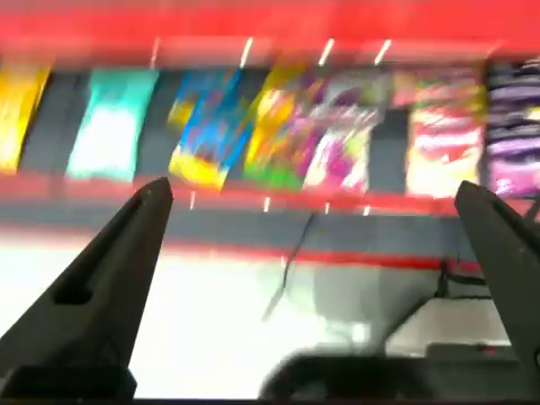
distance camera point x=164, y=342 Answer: about 1074 millimetres
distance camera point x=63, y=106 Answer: about 757 millimetres
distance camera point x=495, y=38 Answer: about 237 millimetres
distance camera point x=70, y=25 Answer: about 286 millimetres
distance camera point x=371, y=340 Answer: about 1015 millimetres
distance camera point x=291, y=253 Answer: about 995 millimetres
